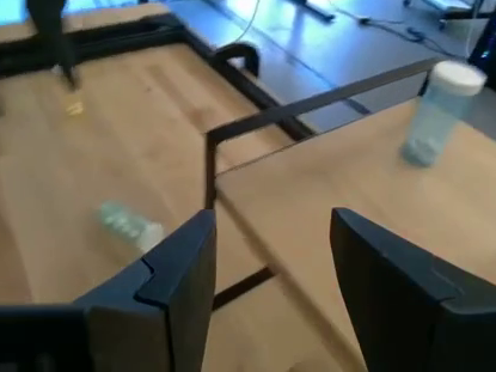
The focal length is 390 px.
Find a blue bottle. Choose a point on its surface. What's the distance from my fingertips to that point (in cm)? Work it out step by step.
Where the fingertips would meet: at (280, 223), depth: about 10.9 cm
Blue bottle: at (457, 79), depth: about 20.9 cm
Forward = object depth - fingertip depth = 20.9 - 10.9 = 10.0 cm
Right of the fingertips: about 10.6 cm
Down from the fingertips: about -6.1 cm
Straight-line distance = sqrt(forward^2 + right^2 + down^2) = sqrt(10.0^2 + 10.6^2 + (-6.1)^2) = 15.8 cm
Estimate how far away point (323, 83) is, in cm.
229.8
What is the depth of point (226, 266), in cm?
34.7
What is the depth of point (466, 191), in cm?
23.3
